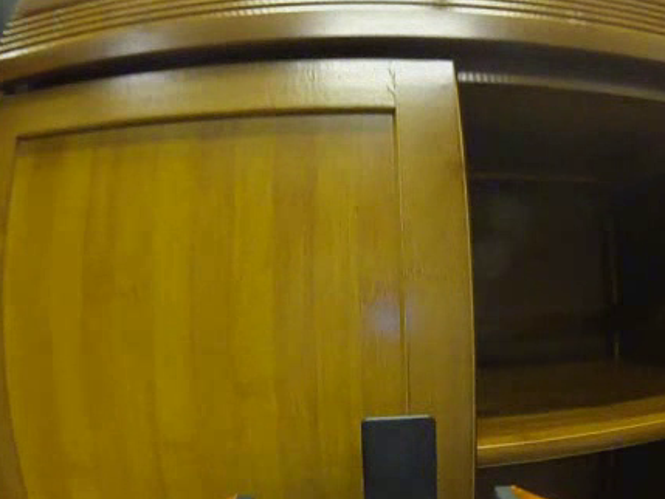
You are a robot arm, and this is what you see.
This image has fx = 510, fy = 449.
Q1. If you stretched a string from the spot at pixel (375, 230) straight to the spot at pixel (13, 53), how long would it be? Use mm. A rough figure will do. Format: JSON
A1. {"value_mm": 270}

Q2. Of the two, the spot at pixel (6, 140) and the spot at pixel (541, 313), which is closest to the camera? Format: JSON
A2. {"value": "spot at pixel (6, 140)"}

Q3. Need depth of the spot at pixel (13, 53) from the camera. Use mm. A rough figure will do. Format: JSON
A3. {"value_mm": 252}

